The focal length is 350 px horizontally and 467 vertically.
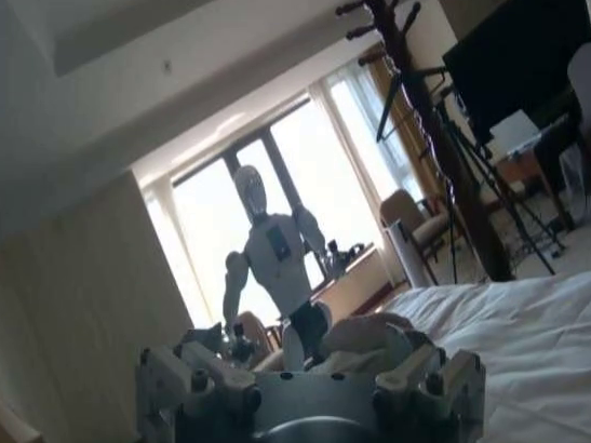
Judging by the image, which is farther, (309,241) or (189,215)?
(189,215)

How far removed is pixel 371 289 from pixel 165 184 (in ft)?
9.235

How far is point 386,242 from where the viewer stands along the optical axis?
4748 mm

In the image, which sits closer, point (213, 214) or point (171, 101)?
point (171, 101)

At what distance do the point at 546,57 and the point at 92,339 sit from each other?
5096 mm

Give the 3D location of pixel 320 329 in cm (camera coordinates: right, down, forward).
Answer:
(12.4, 41.0, 179.5)

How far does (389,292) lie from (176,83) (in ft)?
10.395

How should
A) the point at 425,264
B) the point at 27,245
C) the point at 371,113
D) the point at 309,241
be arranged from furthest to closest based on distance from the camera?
the point at 371,113, the point at 425,264, the point at 27,245, the point at 309,241

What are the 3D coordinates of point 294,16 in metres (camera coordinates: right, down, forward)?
(-0.014, -1.558, 3.531)

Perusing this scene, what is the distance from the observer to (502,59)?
13.288ft

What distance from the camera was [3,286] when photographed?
280.4 centimetres

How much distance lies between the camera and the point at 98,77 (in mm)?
2479

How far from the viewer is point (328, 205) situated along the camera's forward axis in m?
5.000

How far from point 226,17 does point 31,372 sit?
2.631 metres

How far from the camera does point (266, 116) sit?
4935 millimetres

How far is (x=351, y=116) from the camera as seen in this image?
5258 millimetres

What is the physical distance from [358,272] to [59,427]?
337.7cm

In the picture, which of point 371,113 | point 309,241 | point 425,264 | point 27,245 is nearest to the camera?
point 309,241

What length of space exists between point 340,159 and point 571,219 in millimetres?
2808

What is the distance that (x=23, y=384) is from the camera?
2523 millimetres

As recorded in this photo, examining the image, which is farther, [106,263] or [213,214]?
[213,214]

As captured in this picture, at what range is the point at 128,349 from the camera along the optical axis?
307.8 centimetres

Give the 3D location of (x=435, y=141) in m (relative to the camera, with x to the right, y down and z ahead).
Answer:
(0.589, -0.255, 1.484)
